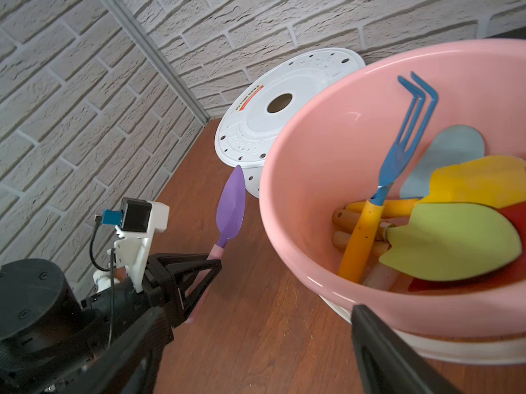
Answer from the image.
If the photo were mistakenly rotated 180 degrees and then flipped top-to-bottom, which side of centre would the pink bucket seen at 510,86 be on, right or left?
left

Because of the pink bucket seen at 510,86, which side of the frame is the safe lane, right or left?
left

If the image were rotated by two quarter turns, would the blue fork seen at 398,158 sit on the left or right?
left

